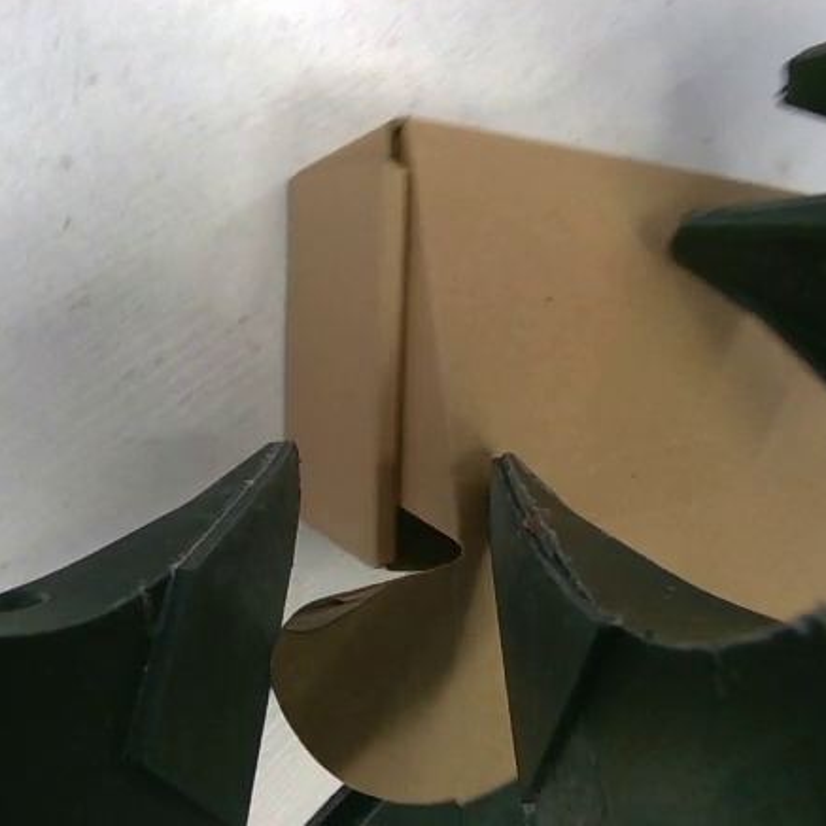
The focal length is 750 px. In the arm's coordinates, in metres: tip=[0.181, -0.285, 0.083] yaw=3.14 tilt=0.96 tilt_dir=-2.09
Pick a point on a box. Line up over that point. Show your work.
Box: pixel (488, 305)
Going straight down, the gripper lands at: (359, 456)
Error right in the image ≈ 0.022 m
Error up in the image ≈ 0.032 m
Image right, in the arm's axes = (cos(yaw), sin(yaw)) = (cos(3.14), sin(3.14)) = (-1.000, 0.002)
Image up, in the arm's axes = (-sin(yaw), cos(yaw)) = (-0.002, -1.000)
Move = error right * image right + error up * image up = 0.022 * (-1.000, 0.002) + 0.032 * (-0.002, -1.000) = (-0.022, -0.032) m
Target = tip + move = (0.181, -0.285) + (-0.022, -0.032) = (0.159, -0.317) m
Length of the move = sqrt((-0.022)^2 + (-0.032)^2) = 0.039 m
Lined up before the move (within 0.02 m)? 0.039 >= 0.02, so no
